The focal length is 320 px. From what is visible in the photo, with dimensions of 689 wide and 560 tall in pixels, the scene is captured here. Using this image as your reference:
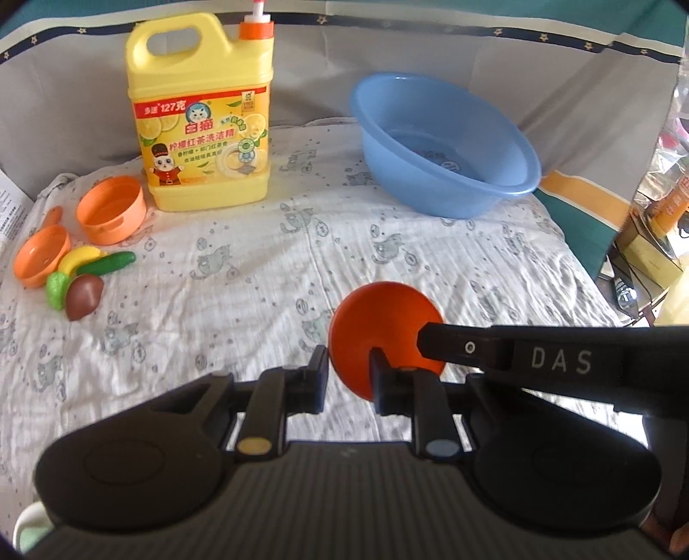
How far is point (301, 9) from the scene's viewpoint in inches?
12.60

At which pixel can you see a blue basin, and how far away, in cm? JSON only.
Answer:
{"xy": [444, 142], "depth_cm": 49.8}

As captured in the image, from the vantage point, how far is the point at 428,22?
340mm

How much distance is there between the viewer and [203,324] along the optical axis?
0.862 feet

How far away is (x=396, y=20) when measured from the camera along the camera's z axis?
13.39 inches

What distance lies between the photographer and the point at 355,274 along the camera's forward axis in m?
0.325

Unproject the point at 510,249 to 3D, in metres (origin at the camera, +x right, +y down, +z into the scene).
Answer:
(0.219, -0.036, 0.388)

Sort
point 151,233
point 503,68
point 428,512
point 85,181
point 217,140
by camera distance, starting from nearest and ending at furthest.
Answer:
point 428,512 < point 217,140 < point 151,233 < point 85,181 < point 503,68

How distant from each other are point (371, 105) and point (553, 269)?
0.347 metres

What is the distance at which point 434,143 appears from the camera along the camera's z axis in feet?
1.631

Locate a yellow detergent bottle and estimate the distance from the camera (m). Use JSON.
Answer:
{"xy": [203, 120], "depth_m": 0.263}

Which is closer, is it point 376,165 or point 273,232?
point 273,232

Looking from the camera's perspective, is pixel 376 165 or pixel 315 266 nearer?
pixel 315 266

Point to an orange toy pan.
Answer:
[41, 256]

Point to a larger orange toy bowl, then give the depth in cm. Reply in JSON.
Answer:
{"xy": [111, 210], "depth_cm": 32.1}

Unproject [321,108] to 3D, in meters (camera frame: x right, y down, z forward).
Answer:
(-0.039, -0.253, 0.434)

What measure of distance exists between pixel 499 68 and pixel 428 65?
0.126 m

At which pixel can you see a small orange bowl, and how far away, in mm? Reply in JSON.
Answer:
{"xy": [379, 327], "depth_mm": 158}

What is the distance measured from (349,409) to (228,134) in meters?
0.281

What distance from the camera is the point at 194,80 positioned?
0.747ft

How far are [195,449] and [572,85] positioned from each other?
68.5 centimetres

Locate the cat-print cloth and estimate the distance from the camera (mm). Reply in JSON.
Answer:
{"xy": [241, 267], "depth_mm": 306}

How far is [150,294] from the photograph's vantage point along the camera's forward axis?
26.9 cm
